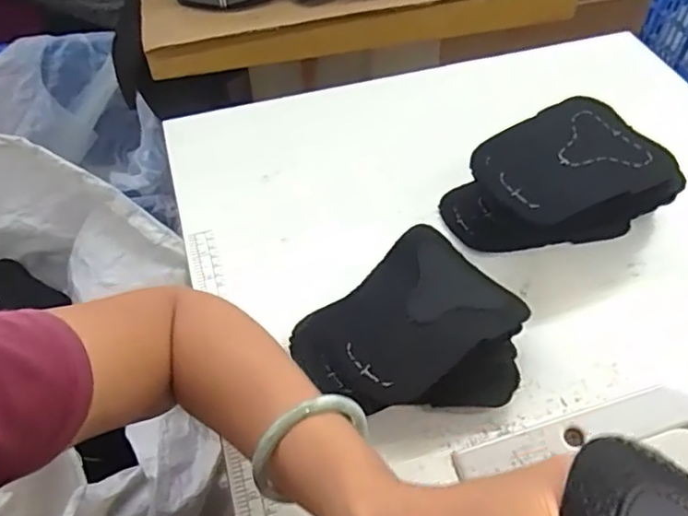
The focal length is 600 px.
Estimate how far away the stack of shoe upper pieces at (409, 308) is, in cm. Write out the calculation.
Opposite edges: (300, 320), (528, 318)
Real size ≈ 16.0 cm
Size in pixels = sqrt((528 - 300)^2 + (320 - 318)^2) = 228 px
Depth = focal length * real size / size in pixels = 600 * 16.0 / 228 = 42.1 cm
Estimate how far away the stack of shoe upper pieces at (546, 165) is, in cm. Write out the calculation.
Opposite edges: (456, 237), (649, 138)
Real size ≈ 17.7 cm
Size in pixels = sqrt((649 - 456)^2 + (237 - 138)^2) = 217 px
Depth = focal length * real size / size in pixels = 600 * 17.7 / 217 = 48.9 cm
